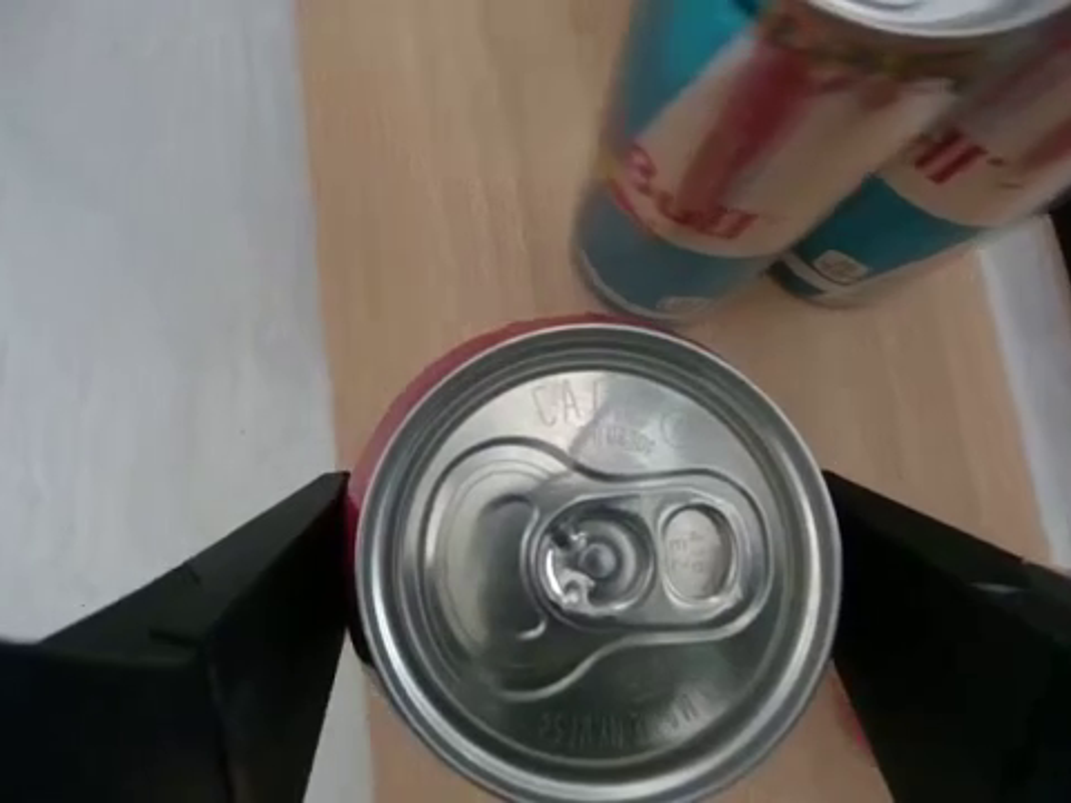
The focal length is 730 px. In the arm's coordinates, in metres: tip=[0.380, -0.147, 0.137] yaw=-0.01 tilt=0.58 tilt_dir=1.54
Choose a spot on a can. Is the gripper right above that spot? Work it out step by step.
Can: pixel (594, 549)
Where the gripper would land: (580, 525)
Error right in the image ≈ -0.001 m
Error up in the image ≈ -0.004 m
Image right, in the arm's axes = (cos(yaw), sin(yaw)) = (cos(-0.01), sin(-0.01)) = (1.000, -0.010)
Image up, in the arm's axes = (-sin(yaw), cos(yaw)) = (0.010, 1.000)
Move = error right * image right + error up * image up = -0.001 * (1.000, -0.010) + (-0.004) * (0.010, 1.000) = (-0.001, -0.004) m
Goal = tip + move = (0.380, -0.147) + (-0.001, -0.004) = (0.379, -0.151) m
Length of the move = sqrt((-0.001)^2 + (-0.004)^2) = 0.004 m
Lined up (within 0.02 m)? 0.004 < 0.02, so yes
